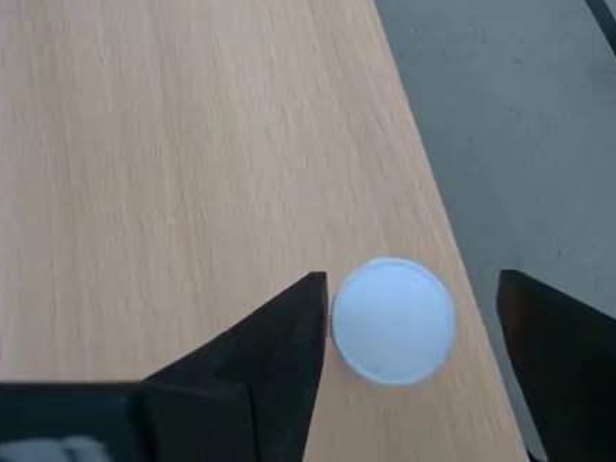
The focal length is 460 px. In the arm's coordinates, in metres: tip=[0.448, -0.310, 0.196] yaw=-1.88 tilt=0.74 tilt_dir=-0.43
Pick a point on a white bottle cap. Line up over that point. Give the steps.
White bottle cap: pixel (394, 320)
Spot straight below the gripper: (412, 288)
Offset right in the image ≈ -0.005 m
Offset up in the image ≈ -0.008 m
Image right, in the arm's axes = (cos(yaw), sin(yaw)) = (cos(-1.88), sin(-1.88)) = (-0.304, -0.953)
Image up, in the arm's axes = (-sin(yaw), cos(yaw)) = (0.953, -0.304)
Move = offset right * image right + offset up * image up = -0.005 * (-0.304, -0.953) + (-0.008) * (0.953, -0.304) = (-0.006, 0.007) m
Goal = tip + move = (0.448, -0.310) + (-0.006, 0.007) = (0.442, -0.303) m
Distance to move = sqrt((-0.006)^2 + 0.007^2) = 0.009 m
Lined up already (within 0.02 m)? 0.009 < 0.02, so yes
